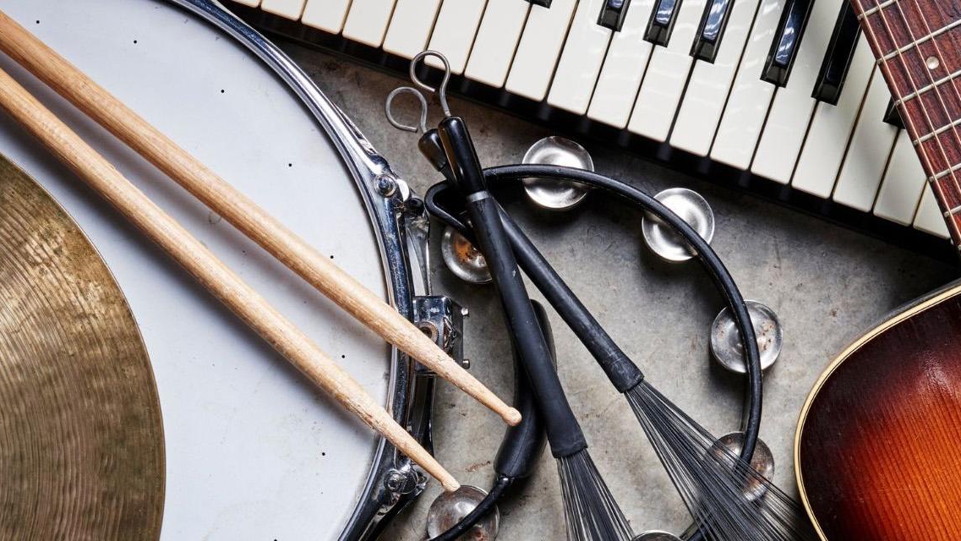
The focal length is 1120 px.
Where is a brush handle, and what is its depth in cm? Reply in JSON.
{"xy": [511, 290], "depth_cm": 54.6}
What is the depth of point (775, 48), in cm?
58.4
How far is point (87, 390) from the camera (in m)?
0.457
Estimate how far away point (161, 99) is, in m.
0.537
